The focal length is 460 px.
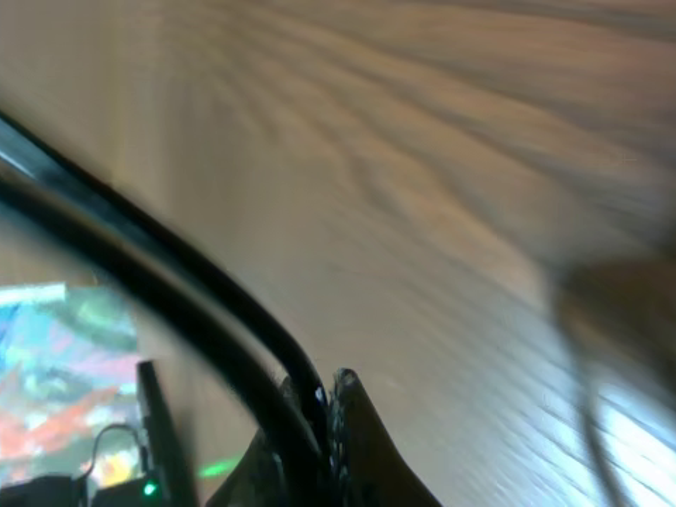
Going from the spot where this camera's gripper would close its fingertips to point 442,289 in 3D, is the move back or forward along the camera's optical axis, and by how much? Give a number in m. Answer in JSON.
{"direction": "forward", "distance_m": 0.037}

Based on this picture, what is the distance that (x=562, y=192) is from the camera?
9.9 cm

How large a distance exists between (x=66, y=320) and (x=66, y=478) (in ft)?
1.875

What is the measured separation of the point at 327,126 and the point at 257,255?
0.320ft

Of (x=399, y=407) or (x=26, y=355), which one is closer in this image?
(x=399, y=407)

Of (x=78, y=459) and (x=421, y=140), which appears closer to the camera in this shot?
(x=421, y=140)

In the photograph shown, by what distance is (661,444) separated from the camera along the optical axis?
87mm

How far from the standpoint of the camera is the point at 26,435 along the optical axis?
38.98 inches

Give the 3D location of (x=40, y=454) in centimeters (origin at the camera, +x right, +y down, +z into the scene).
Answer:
(-69.7, 47.0, 102.6)

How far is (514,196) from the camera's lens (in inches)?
4.30

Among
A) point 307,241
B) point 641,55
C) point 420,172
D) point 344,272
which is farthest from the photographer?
point 307,241

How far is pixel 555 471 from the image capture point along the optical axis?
0.349 feet

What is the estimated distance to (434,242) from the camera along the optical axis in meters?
0.133

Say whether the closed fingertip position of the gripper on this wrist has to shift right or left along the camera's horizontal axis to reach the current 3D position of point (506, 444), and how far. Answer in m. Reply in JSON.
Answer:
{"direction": "right", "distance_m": 0.048}

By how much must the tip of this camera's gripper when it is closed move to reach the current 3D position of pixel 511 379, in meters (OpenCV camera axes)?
(0.048, -0.004, 0.019)

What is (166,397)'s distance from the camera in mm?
555

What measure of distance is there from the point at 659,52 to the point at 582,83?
1.4cm

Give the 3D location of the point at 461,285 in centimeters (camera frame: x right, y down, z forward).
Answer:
(3.3, 0.9, 12.6)

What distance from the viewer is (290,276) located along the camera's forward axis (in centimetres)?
21.6

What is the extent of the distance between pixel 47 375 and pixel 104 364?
11.7 cm

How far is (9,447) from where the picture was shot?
981mm

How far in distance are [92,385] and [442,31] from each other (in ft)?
3.737

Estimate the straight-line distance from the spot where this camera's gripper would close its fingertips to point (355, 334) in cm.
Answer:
7.8

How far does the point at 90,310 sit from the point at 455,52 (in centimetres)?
101.1

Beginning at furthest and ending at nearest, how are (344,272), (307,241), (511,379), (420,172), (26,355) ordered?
(26,355), (307,241), (344,272), (420,172), (511,379)

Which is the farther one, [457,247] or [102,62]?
[102,62]

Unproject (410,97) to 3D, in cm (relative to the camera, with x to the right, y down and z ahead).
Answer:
(2.1, -4.6, 13.6)
